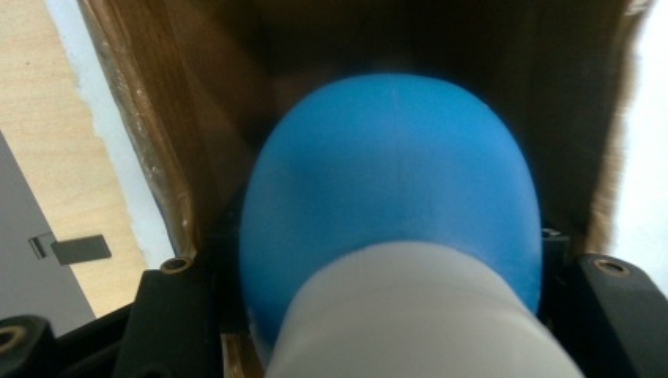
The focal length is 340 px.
Estimate the distance that separates the bottle at (394, 189) and the spot at (114, 133).
=> ~9.2 inches
If I'm looking through this camera, how far away is the bottle at (394, 189)?
=> ~2.6 inches
From the spot at (578, 163), how far is the spot at (364, 133)?
=> ~1.7 inches
What's the z-distance of the spot at (46, 213) from the camera?
=> ~10.5 inches
Which one is deeper in the image, the spot at (326, 66) or the spot at (578, 163)?
=> the spot at (326, 66)
What is the distance between the spot at (326, 66) and the spot at (432, 238), measured point to point?
=> ~6.8 inches
